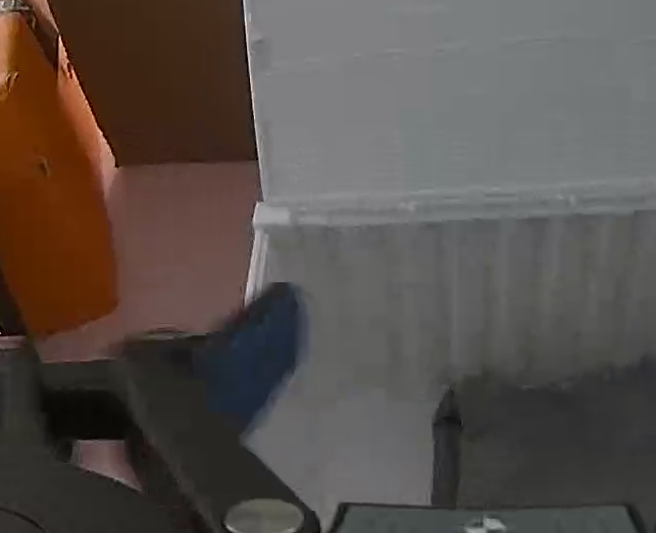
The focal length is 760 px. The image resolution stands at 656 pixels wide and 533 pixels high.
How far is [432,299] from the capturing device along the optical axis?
0.202m

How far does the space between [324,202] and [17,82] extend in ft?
0.360

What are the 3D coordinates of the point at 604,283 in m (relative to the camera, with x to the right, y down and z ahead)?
(0.073, 0.006, 0.196)

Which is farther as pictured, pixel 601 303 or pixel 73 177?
pixel 73 177

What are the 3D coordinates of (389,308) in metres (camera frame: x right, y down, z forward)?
(0.016, 0.011, 0.205)

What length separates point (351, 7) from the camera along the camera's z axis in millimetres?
159

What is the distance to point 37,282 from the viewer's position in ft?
0.870

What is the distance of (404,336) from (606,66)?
0.094 metres

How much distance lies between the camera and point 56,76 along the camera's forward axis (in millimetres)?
269

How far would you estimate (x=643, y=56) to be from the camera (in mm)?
157

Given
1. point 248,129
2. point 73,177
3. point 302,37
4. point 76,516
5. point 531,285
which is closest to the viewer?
point 76,516

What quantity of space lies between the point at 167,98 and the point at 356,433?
0.524ft

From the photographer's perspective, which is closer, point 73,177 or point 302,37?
point 302,37

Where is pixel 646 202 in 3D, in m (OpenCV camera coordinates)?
(0.076, -0.014, 0.172)

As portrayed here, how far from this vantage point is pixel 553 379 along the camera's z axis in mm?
231

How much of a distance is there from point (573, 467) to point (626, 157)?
9.8 cm

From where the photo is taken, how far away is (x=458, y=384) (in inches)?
9.14

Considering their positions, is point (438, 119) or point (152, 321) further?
point (152, 321)

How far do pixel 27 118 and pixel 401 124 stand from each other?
122 millimetres

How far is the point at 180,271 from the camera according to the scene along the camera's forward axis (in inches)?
11.96

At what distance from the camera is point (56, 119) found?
25.2cm

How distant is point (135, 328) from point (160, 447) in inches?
8.41

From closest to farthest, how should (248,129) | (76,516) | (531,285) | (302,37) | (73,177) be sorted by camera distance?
(76,516) → (302,37) → (531,285) → (73,177) → (248,129)
